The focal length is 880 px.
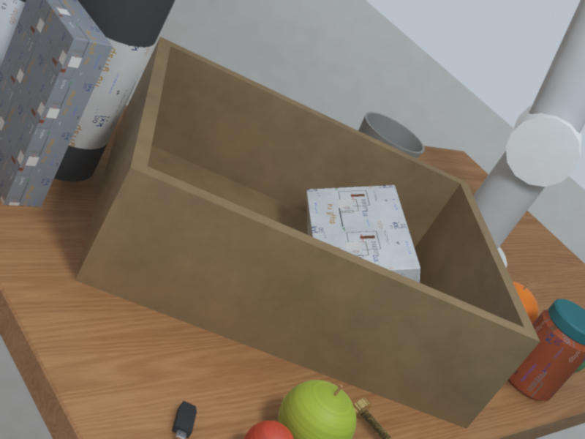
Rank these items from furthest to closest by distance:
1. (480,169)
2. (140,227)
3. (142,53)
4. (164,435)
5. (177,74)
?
(480,169) → (177,74) → (142,53) → (140,227) → (164,435)

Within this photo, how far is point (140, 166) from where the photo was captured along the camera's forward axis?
0.692m

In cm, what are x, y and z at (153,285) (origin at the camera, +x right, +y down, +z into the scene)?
(-11.8, 5.6, 74.3)

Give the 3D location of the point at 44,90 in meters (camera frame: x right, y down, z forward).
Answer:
(-0.205, -0.107, 0.725)

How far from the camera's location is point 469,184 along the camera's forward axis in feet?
4.716

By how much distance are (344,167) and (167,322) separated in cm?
34.8

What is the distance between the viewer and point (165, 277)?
73.9 cm

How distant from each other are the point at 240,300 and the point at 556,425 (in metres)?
0.429

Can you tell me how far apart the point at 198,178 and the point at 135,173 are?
29.8 cm

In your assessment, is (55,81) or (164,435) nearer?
(164,435)

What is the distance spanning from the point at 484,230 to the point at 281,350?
294mm

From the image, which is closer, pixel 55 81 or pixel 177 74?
pixel 55 81

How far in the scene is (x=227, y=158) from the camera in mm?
1005

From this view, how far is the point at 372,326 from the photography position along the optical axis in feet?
2.554

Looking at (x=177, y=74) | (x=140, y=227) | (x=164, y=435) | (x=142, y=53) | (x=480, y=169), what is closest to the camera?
(x=164, y=435)

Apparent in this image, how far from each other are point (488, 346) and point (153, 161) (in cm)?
41.2

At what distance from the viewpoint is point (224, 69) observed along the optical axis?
37.67 inches

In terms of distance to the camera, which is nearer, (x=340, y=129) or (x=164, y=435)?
(x=164, y=435)

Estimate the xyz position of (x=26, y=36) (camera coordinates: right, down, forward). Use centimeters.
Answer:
(-22.8, -15.7, 75.1)

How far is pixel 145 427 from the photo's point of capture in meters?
0.640

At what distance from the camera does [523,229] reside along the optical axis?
139.3 centimetres

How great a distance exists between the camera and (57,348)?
66.1 cm

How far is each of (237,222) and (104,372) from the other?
158mm
